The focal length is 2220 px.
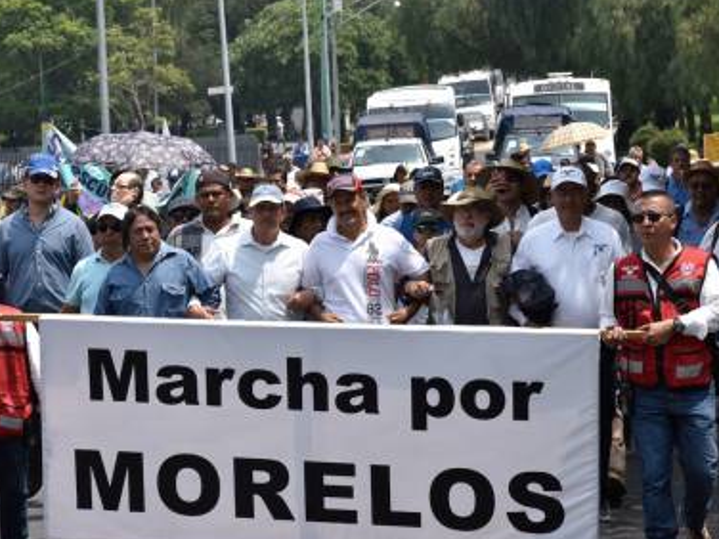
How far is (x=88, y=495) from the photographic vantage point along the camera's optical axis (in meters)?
9.65

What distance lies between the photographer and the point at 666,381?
913 centimetres

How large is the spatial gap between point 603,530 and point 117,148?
15.6 metres

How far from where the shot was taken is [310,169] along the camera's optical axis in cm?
1813

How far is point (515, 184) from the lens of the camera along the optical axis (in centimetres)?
1261

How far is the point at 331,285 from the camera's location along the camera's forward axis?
10.9 metres

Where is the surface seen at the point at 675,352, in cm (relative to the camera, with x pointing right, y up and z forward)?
(129, -34, 912)

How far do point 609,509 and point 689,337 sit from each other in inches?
96.5

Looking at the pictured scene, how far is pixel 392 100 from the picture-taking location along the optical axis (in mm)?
57801

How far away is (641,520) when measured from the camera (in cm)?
1126

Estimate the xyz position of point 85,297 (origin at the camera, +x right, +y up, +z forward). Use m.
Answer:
(-1.38, -0.14, 11.19)

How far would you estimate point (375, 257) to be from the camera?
10.9 m

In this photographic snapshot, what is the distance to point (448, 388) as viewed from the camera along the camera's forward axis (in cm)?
918

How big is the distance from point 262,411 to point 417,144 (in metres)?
33.3

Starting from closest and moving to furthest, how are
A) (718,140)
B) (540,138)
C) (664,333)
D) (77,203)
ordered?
1. (664,333)
2. (77,203)
3. (718,140)
4. (540,138)

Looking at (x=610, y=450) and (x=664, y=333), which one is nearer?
(x=664, y=333)

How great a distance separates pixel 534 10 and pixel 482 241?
52.0 metres

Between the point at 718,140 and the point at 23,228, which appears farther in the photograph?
the point at 718,140

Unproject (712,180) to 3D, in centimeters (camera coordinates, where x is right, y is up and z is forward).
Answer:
(208, 52, 1320)

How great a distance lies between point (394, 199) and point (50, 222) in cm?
462

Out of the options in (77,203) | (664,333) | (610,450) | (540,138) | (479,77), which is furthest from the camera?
(479,77)

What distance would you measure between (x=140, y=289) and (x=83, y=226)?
211 centimetres
